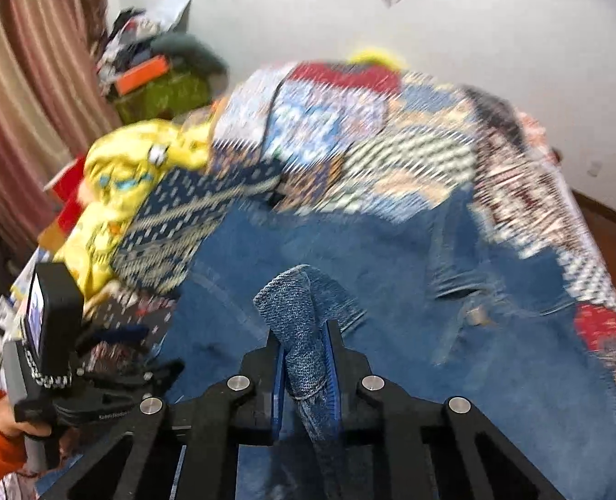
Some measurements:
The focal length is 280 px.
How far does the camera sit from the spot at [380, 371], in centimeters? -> Around 19.0 cm.
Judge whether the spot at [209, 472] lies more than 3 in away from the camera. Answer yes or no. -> No
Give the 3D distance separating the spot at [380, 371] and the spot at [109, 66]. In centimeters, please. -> Approximately 203.9 cm.
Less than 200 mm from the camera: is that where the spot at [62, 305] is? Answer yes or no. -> Yes
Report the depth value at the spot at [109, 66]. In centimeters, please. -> Maybe 115.1 cm.
